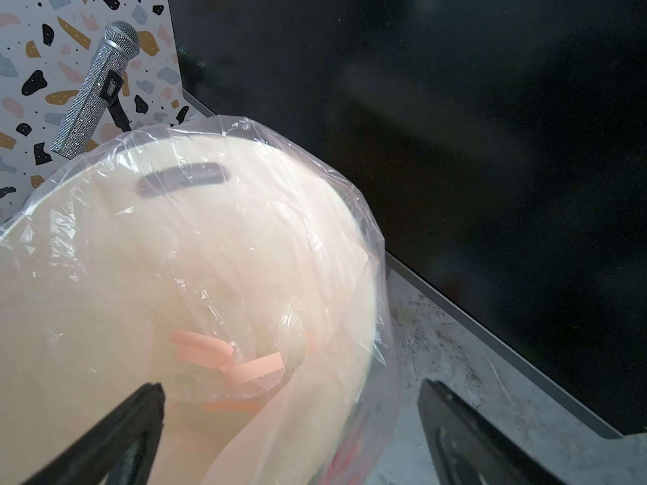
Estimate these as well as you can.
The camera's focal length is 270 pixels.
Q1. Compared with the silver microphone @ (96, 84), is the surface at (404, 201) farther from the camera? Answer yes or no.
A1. No.

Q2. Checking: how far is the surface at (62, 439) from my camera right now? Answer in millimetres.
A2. 178

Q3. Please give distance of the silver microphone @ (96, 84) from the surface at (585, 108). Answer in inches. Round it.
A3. 23

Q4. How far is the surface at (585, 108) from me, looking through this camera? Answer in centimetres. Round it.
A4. 16

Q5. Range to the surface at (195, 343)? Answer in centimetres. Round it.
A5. 31

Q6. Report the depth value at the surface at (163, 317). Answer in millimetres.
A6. 280

